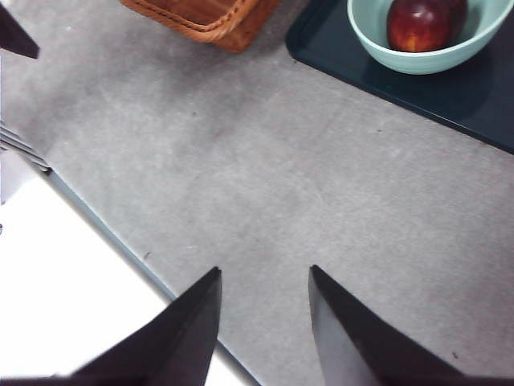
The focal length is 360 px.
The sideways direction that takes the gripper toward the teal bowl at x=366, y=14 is right.
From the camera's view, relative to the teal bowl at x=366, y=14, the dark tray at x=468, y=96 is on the right.
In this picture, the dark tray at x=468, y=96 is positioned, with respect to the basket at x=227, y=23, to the right.
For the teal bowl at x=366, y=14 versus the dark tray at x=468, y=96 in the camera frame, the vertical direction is up.
